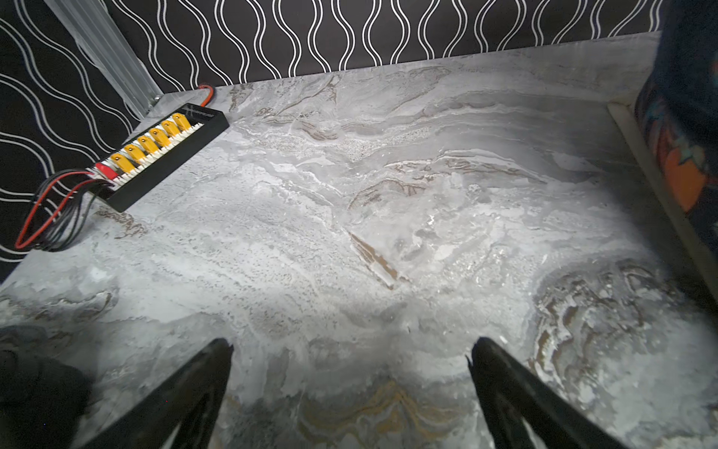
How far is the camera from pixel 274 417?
0.127m

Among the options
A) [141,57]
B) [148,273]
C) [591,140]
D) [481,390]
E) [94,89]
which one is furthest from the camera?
[141,57]

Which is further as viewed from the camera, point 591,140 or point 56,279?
point 591,140

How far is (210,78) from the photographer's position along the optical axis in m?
0.411

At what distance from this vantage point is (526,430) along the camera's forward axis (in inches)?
3.14

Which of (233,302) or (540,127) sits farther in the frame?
(540,127)

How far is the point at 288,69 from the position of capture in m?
0.405

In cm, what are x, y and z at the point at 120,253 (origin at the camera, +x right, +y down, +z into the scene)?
(-18.7, 2.9, 20.0)

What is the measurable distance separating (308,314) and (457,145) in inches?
7.62

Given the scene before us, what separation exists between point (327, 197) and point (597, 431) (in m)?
0.187

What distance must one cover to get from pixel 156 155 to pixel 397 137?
245 mm

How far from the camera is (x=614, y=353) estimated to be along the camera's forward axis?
129mm

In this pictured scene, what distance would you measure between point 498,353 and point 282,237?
155mm

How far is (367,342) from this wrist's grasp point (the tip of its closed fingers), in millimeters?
52

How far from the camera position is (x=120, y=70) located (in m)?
0.370

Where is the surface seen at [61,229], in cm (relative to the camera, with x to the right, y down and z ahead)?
(-25.1, 1.2, 21.4)

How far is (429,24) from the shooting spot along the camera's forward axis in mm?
369

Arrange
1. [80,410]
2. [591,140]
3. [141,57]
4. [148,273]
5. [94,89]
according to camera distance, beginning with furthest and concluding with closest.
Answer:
1. [141,57]
2. [94,89]
3. [591,140]
4. [148,273]
5. [80,410]

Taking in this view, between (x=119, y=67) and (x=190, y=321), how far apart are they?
41.6 cm

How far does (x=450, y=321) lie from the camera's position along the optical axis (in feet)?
0.480

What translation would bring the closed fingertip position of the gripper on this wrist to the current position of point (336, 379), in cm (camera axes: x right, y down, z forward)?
(-1.0, 3.2, 3.9)

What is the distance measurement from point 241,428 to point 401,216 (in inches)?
6.04

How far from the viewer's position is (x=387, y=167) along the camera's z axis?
0.231 m

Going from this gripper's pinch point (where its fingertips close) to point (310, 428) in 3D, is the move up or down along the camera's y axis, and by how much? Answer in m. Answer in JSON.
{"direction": "down", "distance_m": 0.048}

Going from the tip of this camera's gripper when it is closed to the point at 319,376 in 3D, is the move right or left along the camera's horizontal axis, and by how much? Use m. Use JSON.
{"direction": "left", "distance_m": 0.019}

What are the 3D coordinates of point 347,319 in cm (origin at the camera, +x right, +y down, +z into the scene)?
(-0.4, 6.0, 15.3)

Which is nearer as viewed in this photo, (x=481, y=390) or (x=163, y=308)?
(x=481, y=390)
